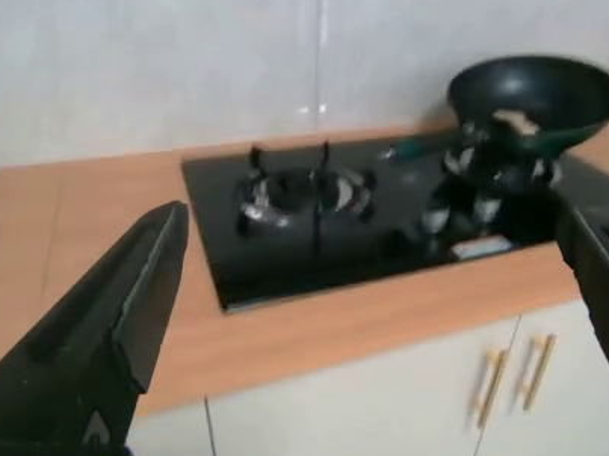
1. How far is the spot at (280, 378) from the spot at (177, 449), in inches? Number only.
5.5
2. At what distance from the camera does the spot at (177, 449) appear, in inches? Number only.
20.9
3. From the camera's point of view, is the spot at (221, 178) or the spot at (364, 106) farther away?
spot at (364, 106)
